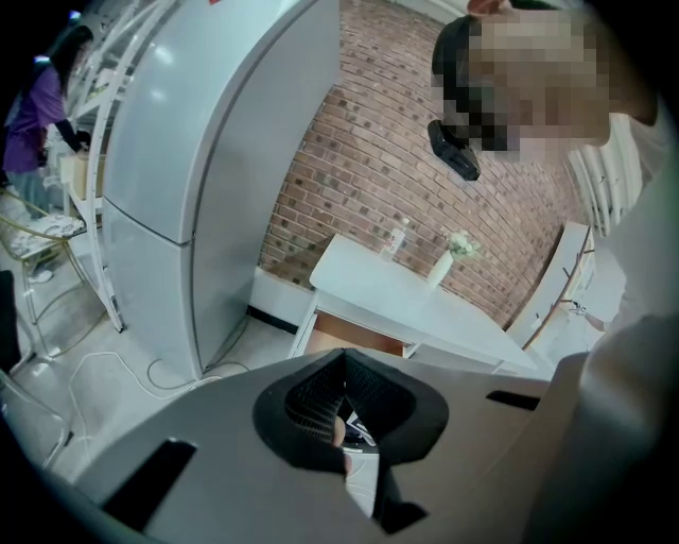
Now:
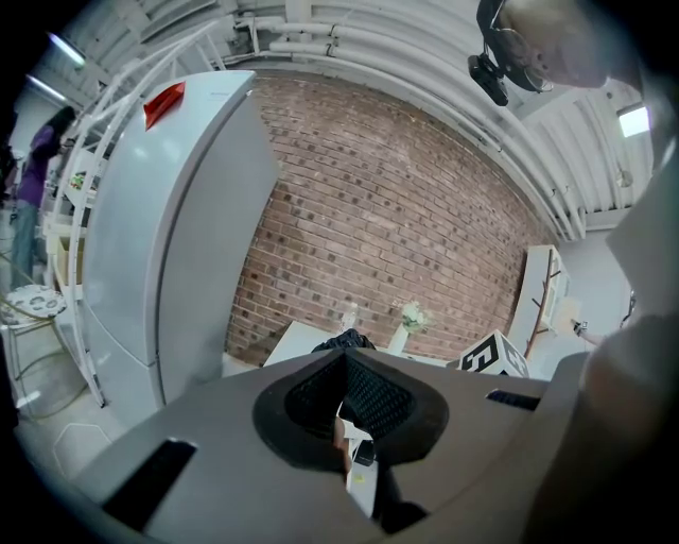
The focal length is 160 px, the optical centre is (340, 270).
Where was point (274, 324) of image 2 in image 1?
[315, 235]
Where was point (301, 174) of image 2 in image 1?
[359, 83]
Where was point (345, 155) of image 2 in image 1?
[407, 73]
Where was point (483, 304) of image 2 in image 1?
[516, 259]
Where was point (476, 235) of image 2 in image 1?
[525, 188]
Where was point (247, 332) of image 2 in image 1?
[285, 243]
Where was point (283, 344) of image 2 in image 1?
[335, 245]
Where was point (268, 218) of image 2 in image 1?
[320, 122]
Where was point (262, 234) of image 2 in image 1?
[312, 137]
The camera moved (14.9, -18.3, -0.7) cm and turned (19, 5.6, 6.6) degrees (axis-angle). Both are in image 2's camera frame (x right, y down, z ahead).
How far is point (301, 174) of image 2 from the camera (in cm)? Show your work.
Same point in image 1: (359, 83)
Lens distortion: too large to triangulate
Depth by eye ≈ 81.2 cm
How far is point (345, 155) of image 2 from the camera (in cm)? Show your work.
Same point in image 1: (407, 73)
Lens distortion: too large to triangulate
Depth by eye ≈ 83.2 cm
